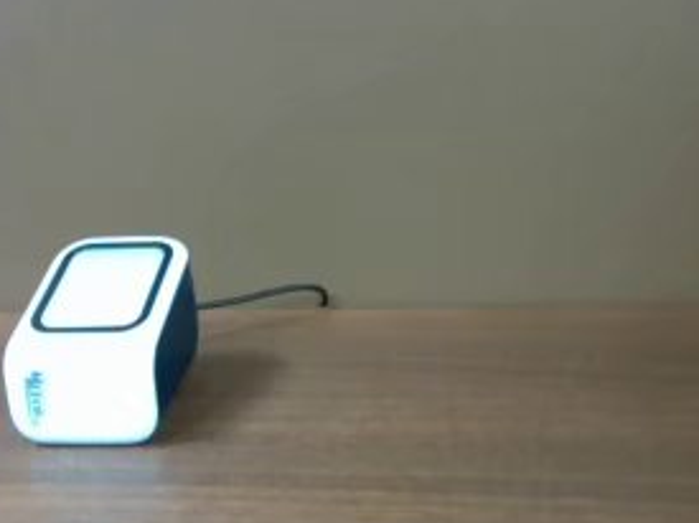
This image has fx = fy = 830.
Does point (x=542, y=3) appear closer to the camera than point (x=87, y=176) in this picture? Answer yes or no.
Yes.
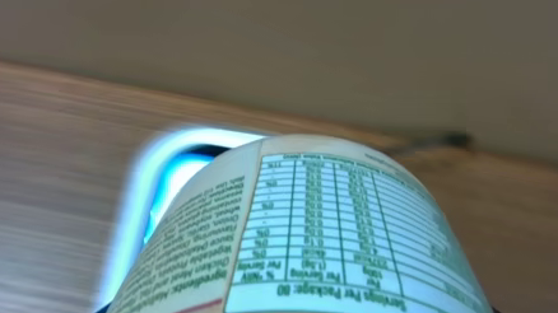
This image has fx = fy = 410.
Does point (x=190, y=171) appear closer to the camera than point (x=335, y=54) in this picture? Answer yes or no.
Yes.
